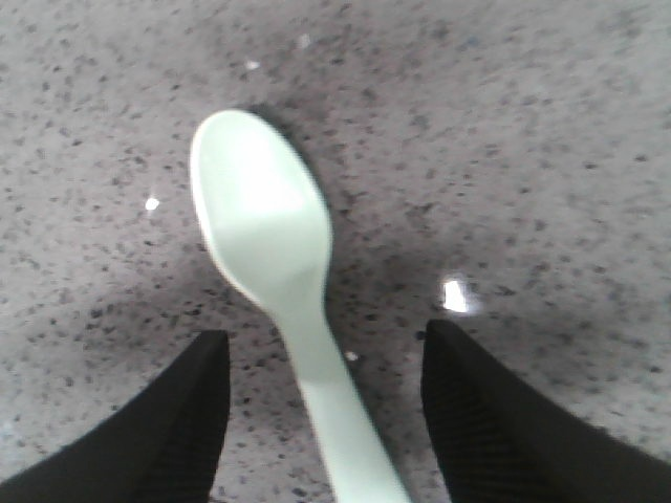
which way to nudge the arm for the spoon at [267, 220], left or right
Left!

